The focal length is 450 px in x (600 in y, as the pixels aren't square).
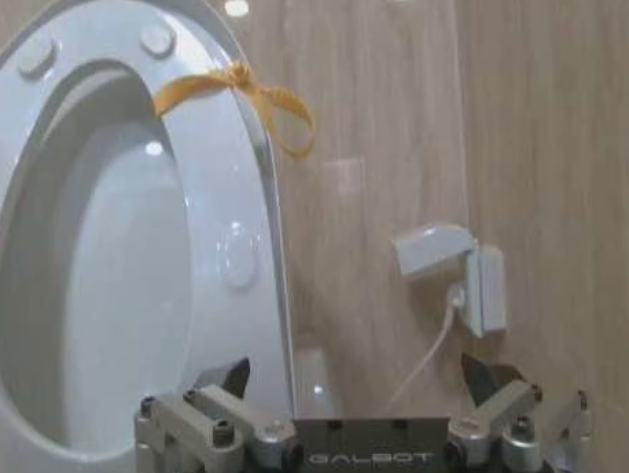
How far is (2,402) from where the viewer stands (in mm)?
411

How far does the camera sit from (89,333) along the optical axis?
48.1cm

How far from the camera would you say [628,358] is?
41.5 cm

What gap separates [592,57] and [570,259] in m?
0.175

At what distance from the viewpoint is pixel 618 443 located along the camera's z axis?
0.446 meters

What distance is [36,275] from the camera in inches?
18.30

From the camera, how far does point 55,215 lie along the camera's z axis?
1.576 ft

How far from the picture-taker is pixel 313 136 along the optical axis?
716 mm

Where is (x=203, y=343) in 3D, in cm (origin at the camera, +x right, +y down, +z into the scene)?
(-9.3, 6.8, 38.3)

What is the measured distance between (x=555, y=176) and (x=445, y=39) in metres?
0.272

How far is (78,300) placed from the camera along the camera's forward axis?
19.09 inches

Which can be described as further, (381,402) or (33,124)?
(381,402)

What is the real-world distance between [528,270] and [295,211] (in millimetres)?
350

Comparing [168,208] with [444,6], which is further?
[444,6]

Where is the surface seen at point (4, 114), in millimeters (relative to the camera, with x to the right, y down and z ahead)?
(-309, -91, 462)

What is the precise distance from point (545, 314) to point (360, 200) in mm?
294

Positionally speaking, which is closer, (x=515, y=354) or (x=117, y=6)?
(x=117, y=6)

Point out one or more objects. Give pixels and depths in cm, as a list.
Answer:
- small wall box (490, 290): 61.1 cm
- raised lid (241, 186): 41.2 cm
